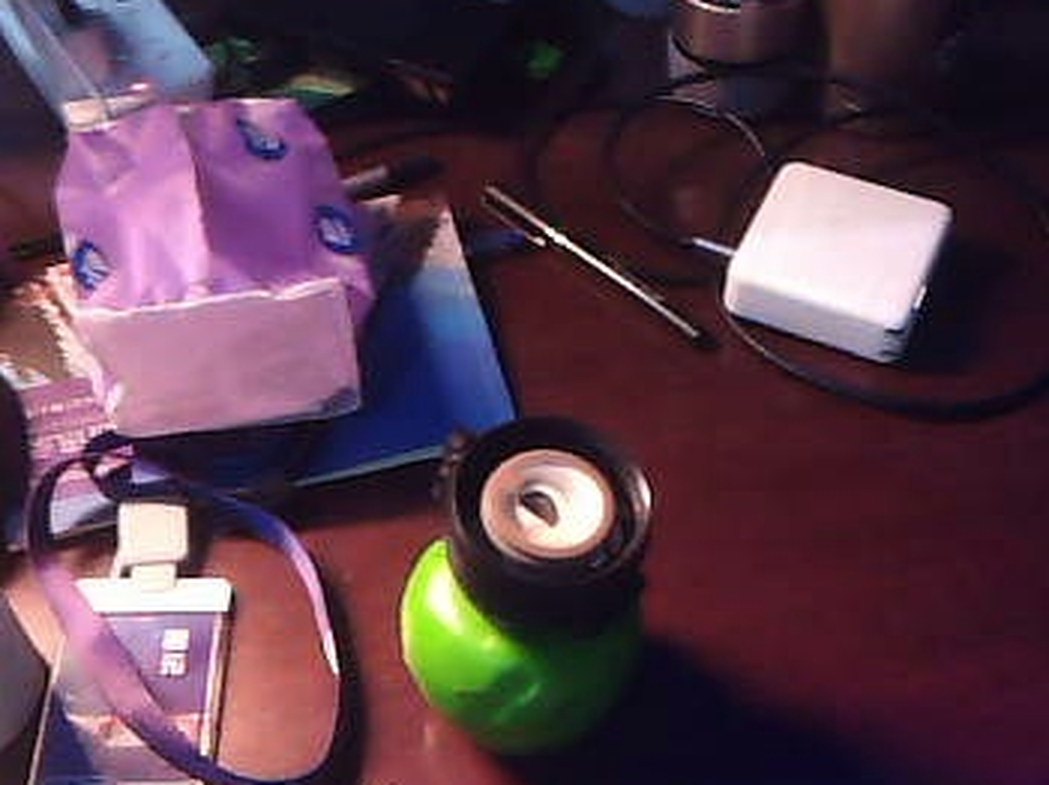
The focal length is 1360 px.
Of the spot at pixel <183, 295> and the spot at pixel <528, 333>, the spot at pixel <528, 333> is lower.
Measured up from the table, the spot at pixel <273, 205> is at 7.4 centimetres.
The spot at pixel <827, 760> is 0.0 centimetres above the table.
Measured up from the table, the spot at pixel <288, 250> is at 7.2 centimetres.
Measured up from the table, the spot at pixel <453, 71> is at 3.4 centimetres.
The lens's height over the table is 43.5 centimetres.
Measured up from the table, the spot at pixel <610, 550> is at 10.7 centimetres.
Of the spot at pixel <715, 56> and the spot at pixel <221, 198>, the spot at pixel <715, 56> is lower.
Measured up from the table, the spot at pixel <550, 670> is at 6.4 centimetres.
